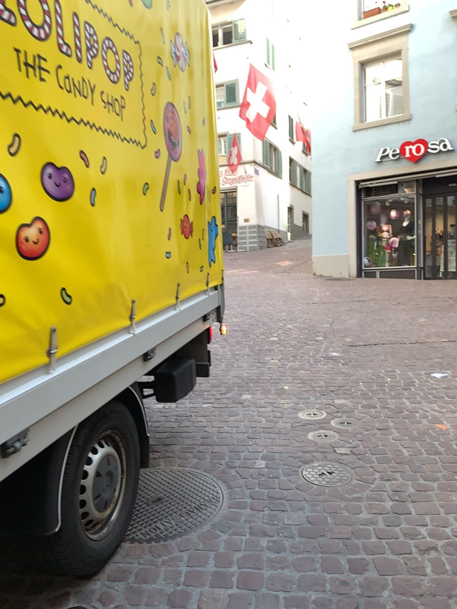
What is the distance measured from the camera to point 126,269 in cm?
208

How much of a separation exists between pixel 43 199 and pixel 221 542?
5.29 ft

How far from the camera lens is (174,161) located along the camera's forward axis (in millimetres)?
2623

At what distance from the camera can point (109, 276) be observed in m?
1.94

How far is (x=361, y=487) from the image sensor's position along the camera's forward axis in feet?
8.60

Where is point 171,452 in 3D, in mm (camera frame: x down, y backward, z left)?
(926, -3158, 360)

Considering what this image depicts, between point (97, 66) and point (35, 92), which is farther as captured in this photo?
point (97, 66)

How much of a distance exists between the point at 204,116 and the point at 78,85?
1.41m

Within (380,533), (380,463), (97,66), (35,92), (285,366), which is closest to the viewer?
(35,92)

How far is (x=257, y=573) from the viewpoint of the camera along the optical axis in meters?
2.02

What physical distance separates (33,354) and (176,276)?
1326mm

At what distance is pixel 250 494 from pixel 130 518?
0.61m

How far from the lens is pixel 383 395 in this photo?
13.2ft

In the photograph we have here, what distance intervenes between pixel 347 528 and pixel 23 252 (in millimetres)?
1812

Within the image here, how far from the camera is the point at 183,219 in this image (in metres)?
2.81

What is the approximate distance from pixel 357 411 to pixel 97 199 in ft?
8.61

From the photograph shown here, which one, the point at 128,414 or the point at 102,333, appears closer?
the point at 102,333

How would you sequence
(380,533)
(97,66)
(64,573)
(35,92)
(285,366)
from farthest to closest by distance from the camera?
(285,366) > (380,533) > (64,573) > (97,66) > (35,92)

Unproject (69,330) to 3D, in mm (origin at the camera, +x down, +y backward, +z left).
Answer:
(92, -1676, 528)

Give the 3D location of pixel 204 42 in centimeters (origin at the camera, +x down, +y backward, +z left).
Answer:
(-152, -299, 15)

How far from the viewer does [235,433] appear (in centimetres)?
341

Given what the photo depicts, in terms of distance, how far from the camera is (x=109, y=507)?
2.16 meters

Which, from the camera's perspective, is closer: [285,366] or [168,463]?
[168,463]
